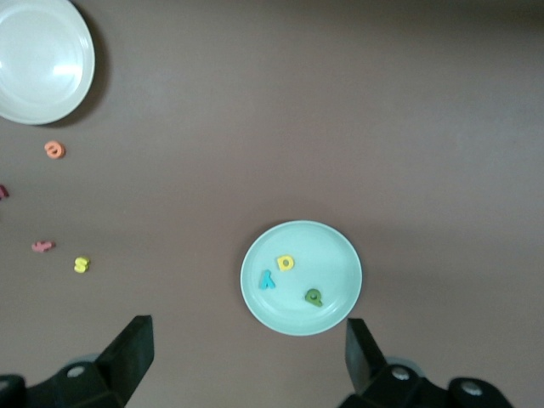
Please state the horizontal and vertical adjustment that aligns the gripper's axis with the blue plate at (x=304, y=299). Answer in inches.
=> Right: 2.6 inches; down: 5.9 inches
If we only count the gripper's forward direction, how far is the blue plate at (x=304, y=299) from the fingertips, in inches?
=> 15.3 inches
